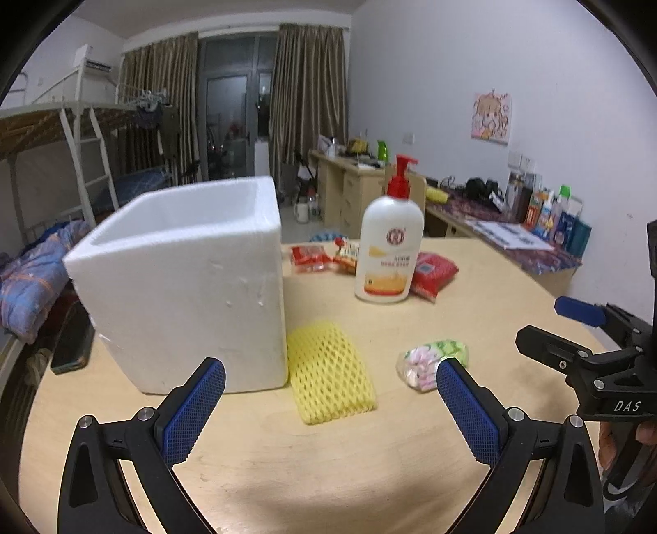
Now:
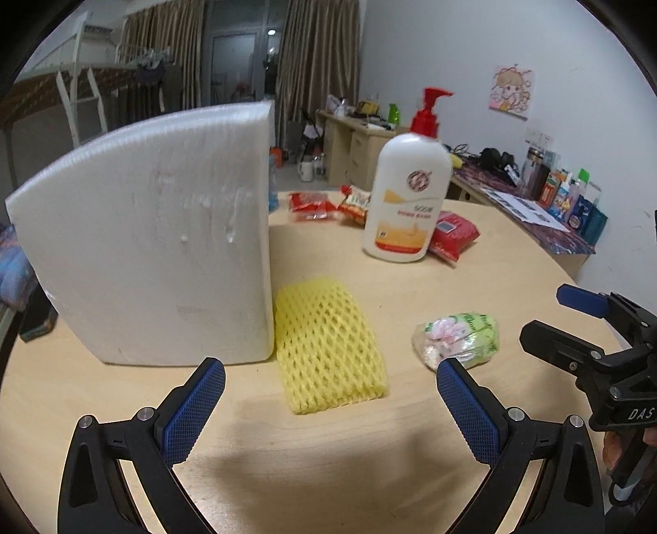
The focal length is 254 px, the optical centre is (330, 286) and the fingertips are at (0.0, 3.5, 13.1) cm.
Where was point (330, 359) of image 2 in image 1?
[331, 382]
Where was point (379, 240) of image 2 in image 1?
[367, 287]
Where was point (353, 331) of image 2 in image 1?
[347, 361]
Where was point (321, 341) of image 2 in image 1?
[324, 370]
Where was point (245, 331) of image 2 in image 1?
[268, 364]
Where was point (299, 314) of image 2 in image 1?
[306, 351]
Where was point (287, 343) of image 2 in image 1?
[298, 372]
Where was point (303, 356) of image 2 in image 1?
[311, 381]
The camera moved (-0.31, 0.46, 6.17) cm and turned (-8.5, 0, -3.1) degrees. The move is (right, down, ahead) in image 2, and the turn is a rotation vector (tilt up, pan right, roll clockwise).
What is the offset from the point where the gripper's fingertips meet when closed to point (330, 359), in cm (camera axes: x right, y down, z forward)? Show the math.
Same point in image 1: (331, 382)
Lens distortion: too large to triangulate
Depth ~ 16.5 cm
Right of the camera ~ 0.0 cm
Down from the camera ~ 4.9 cm
Offset = (right, down, depth) - fingertips = (0.0, 4.9, 16.5) - (0.0, 3.5, 13.1) = (0.0, 1.4, 3.4) cm
Between the fingers? no
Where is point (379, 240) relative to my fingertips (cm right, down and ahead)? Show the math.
Same point in image 1: (367, 287)
Lens distortion: small
Corrected for the turn = (367, 287) rotated by (8.5, 0, 3.1) degrees = (368, 251)
Disparity in x = 368 - 379 = -11 px
Pixels from centre = 368 - 330 = 38 px
Depth = (focal length * move right - pixels from centre * move ahead) / disparity = (254 * (-0.31) - 38 * 6.17) / (-11) = (-78.74 - 234.46) / (-11) = -313.2 / (-11) = 28.5 cm
Right of the camera ~ 5.7 cm
Down from the camera ~ -5.2 cm
Offset = (right, down, depth) - fingertips = (5.7, -5.2, 28.5) - (0.0, 3.5, 13.1) = (5.7, -8.7, 15.4) cm
Between the fingers? no
